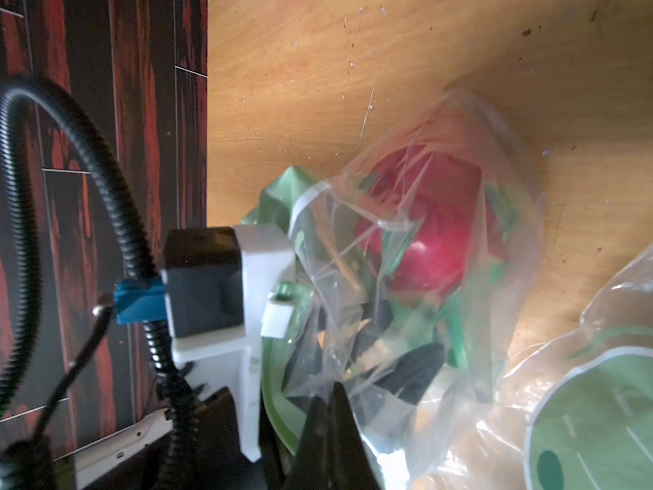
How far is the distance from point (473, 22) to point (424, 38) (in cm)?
3.9

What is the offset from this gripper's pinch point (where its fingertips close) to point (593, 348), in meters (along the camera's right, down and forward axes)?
(0.166, 0.010, 0.077)

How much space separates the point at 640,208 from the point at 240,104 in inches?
19.85

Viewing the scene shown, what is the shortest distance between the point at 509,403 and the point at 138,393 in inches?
33.35

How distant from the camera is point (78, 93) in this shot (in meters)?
0.503

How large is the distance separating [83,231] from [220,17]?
480 mm

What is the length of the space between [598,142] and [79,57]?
2.446 ft

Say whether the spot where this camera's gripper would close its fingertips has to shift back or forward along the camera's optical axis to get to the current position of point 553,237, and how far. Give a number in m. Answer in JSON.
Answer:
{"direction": "forward", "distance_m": 0.088}

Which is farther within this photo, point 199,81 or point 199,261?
point 199,81

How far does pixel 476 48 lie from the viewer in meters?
0.207

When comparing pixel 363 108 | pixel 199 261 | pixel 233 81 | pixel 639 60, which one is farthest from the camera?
pixel 233 81

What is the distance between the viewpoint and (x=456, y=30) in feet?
0.707

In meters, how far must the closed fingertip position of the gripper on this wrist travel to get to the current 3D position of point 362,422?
0.025

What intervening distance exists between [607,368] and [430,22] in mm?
262

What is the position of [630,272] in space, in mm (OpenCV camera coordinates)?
(173, 15, 160)

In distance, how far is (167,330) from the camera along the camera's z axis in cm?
10.7

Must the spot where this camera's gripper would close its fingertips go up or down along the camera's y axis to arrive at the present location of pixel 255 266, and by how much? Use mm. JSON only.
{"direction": "up", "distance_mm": 43}

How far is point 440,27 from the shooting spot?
0.733 feet

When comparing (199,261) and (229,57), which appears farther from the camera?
(229,57)

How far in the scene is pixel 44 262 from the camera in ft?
1.724

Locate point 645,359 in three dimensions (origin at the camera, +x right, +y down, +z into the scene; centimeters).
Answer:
(17.6, 5.9, 15.4)

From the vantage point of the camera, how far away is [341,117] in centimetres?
30.8

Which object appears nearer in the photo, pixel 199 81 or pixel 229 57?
pixel 229 57

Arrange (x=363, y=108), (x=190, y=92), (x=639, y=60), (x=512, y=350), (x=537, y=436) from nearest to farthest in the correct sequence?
(x=639, y=60) < (x=537, y=436) < (x=512, y=350) < (x=363, y=108) < (x=190, y=92)

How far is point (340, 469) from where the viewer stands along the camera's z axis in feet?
0.208

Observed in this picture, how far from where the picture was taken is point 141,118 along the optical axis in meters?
0.575

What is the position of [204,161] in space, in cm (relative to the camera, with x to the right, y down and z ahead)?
(-30.7, -19.6, 68.0)
